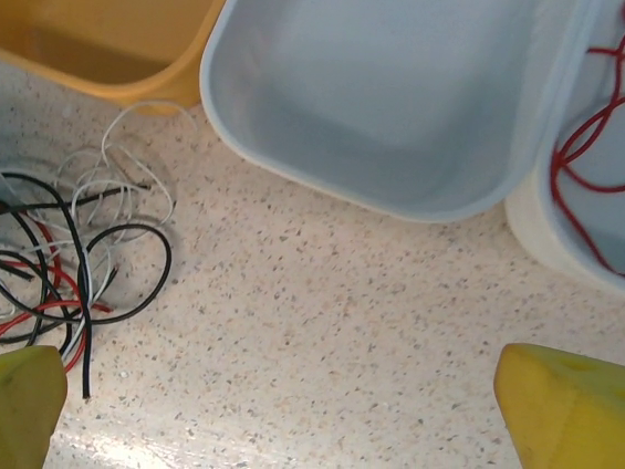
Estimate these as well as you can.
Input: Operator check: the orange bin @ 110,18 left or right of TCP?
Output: Left.
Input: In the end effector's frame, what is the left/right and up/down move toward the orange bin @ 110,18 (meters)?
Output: 0.114 meters left / 0.058 meters up.
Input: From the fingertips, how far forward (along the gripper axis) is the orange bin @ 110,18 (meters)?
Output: Approximately 0.254 meters.
